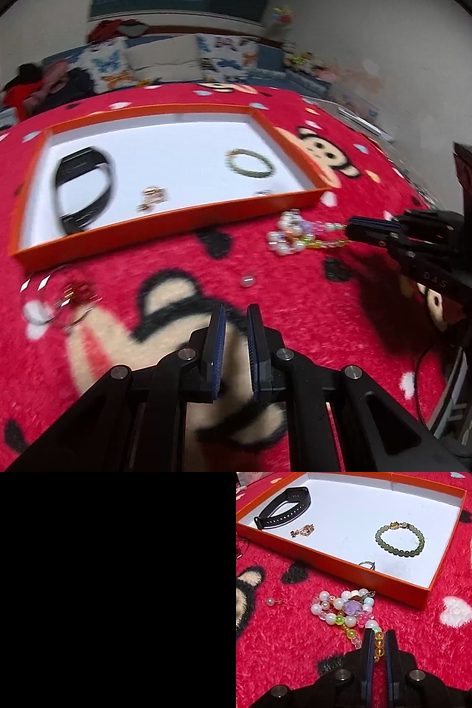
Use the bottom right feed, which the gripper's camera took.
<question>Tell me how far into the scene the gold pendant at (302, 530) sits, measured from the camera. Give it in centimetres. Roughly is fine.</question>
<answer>26cm.</answer>
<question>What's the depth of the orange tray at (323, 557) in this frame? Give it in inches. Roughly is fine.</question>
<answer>7in.</answer>
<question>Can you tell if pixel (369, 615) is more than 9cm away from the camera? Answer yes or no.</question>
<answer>Yes.</answer>
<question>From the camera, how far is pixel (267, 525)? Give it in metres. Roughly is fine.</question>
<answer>0.27m.</answer>
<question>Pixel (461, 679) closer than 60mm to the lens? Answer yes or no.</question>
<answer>No.</answer>
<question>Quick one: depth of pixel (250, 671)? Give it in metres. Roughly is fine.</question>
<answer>0.15m.</answer>
